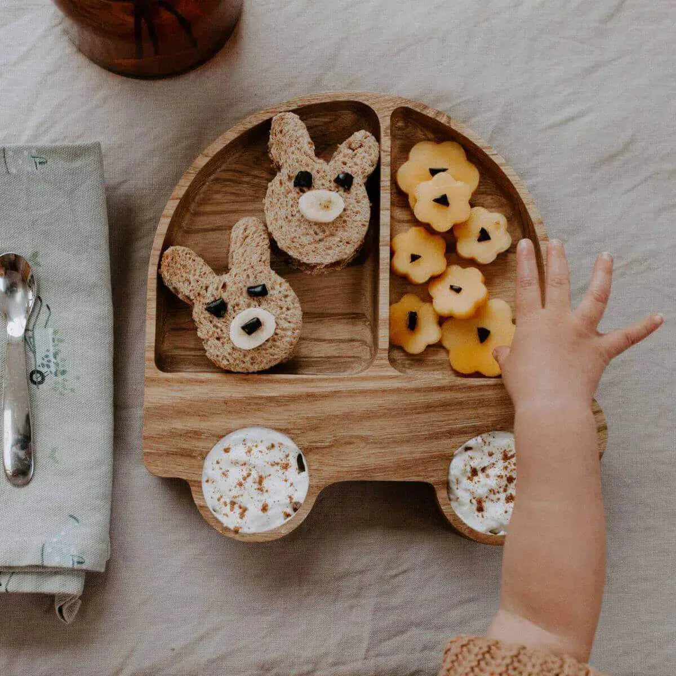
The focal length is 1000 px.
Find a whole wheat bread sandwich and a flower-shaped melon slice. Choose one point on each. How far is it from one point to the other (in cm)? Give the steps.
Whole wheat bread sandwich: pixel (318, 196), depth: about 54.4 cm
Flower-shaped melon slice: pixel (435, 165), depth: about 56.2 cm
Difference in the image plane: about 6.9 cm
Depth difference = 56.2 - 54.4 = 1.8 cm
Distance = sqrt(difference in the image plane^2 + depth difference^2) = sqrt(6.9^2 + 1.8^2) = 7.1 cm
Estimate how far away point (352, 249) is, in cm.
55.2
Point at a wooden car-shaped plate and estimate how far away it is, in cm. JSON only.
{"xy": [342, 322], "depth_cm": 57.0}
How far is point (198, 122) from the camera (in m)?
0.588
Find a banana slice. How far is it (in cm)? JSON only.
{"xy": [321, 205], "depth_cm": 54.4}
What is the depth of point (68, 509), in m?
0.544
